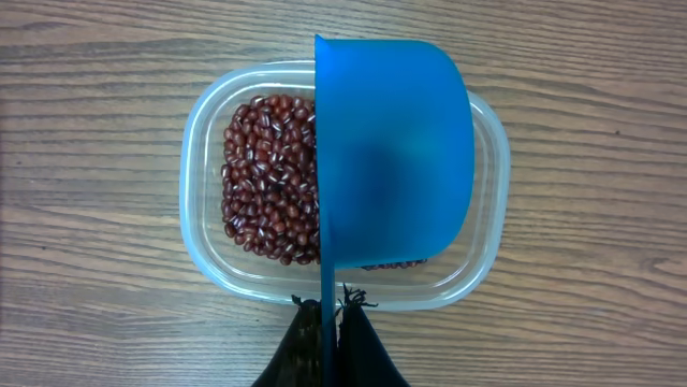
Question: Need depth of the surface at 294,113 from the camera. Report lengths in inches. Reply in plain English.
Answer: The z-distance from the camera to the surface at 294,113 is 7.3 in.

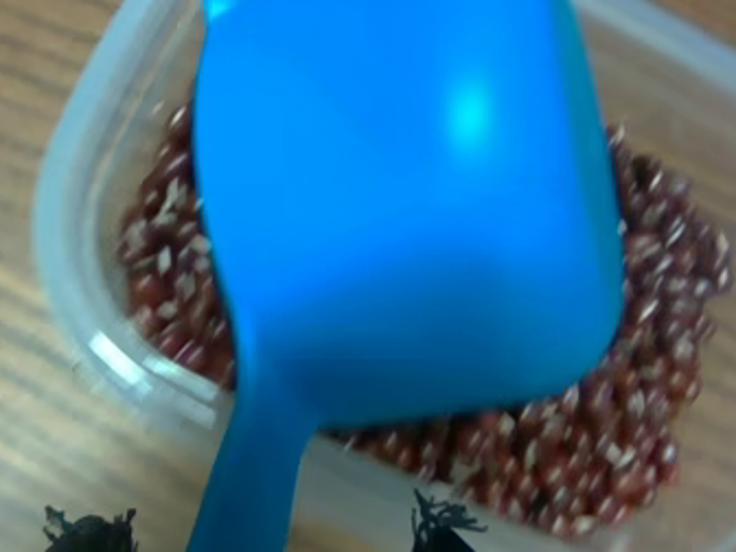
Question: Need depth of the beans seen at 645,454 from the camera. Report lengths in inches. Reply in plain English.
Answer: The z-distance from the camera to the beans seen at 645,454 is 6.6 in.

